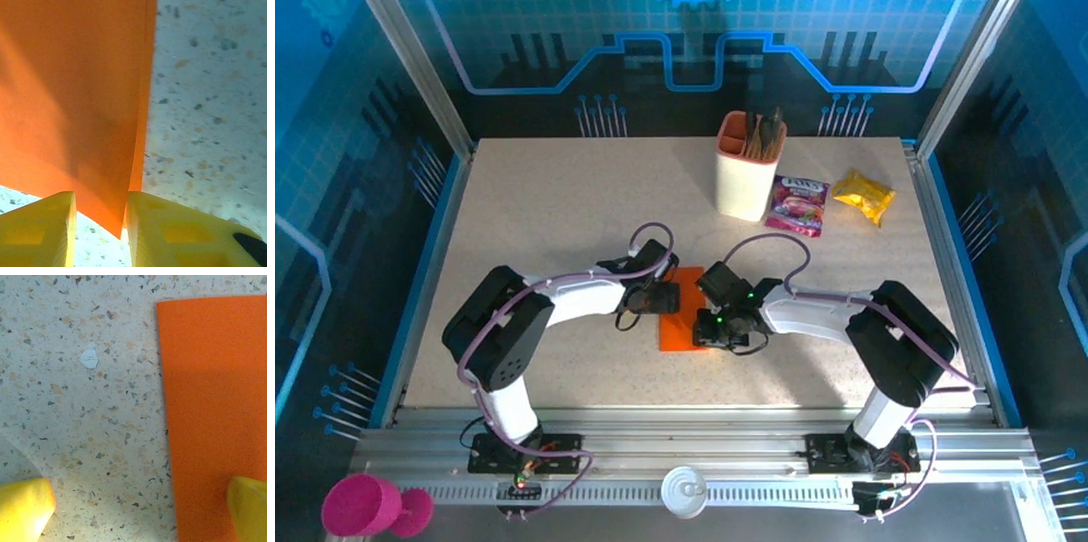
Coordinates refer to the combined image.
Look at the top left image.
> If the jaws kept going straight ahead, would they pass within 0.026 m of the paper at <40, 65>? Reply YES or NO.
NO
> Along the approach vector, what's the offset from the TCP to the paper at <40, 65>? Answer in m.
0.025
